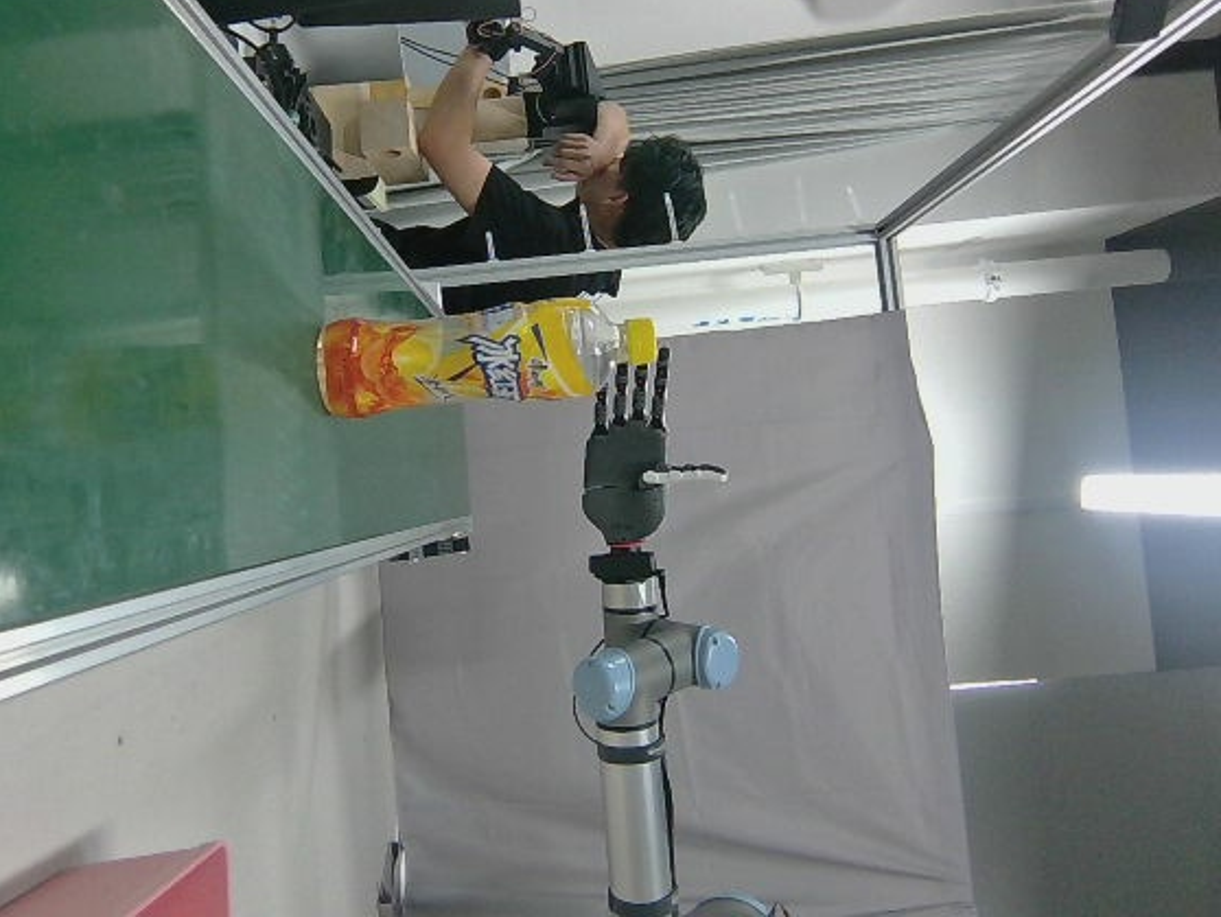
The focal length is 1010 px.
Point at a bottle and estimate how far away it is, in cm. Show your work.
Pixel: (548, 349)
Edges: (482, 312), (490, 397)
Span in the image = √((490 − 482)² + (397 − 312)²) = 85 px
Actual span ≈ 5.9 cm
Distance from the camera = focal length × actual span ÷ span in the image = 1010 × 5.9 ÷ 85 = 70.1 cm
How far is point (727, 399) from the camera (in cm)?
168.9
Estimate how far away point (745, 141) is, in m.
3.019
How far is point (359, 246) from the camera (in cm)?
82.9
